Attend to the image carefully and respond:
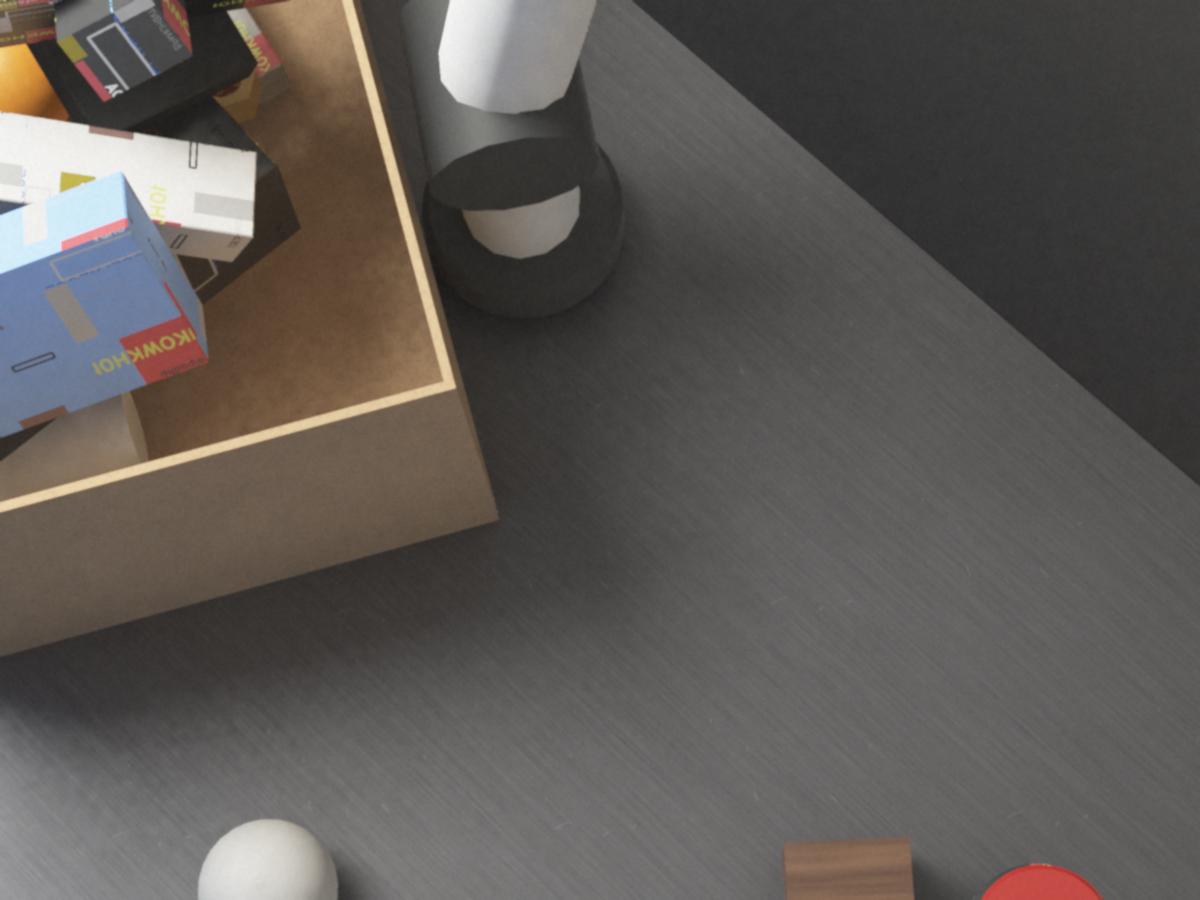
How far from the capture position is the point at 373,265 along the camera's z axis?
4.430 ft

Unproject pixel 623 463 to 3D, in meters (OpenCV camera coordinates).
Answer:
(0.012, 0.007, 1.316)

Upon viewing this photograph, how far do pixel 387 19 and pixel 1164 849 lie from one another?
59.9 cm

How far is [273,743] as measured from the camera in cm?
128.3

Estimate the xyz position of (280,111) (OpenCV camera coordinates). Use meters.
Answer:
(-0.172, -0.182, 1.378)

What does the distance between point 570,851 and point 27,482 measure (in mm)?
325

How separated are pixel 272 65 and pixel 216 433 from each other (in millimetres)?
198

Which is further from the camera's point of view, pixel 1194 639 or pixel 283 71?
pixel 283 71

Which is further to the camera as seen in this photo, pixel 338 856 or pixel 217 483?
pixel 338 856

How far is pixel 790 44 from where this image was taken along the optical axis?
2.059m

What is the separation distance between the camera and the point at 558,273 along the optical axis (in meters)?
1.310

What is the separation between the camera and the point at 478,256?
1.315 meters

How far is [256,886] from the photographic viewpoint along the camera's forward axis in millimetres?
1197

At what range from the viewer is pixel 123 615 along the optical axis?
1292 millimetres

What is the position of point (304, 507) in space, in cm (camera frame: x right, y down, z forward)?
(-13.9, 2.7, 120.3)

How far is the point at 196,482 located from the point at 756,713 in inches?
12.54

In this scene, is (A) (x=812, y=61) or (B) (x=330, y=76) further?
(A) (x=812, y=61)

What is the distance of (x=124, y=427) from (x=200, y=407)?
0.219 ft

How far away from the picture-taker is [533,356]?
1.335m

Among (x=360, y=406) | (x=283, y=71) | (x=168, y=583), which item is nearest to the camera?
(x=360, y=406)

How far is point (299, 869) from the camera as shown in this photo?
120.5 cm

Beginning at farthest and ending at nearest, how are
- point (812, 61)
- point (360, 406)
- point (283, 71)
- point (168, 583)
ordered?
1. point (812, 61)
2. point (283, 71)
3. point (168, 583)
4. point (360, 406)

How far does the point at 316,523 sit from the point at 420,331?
0.151m
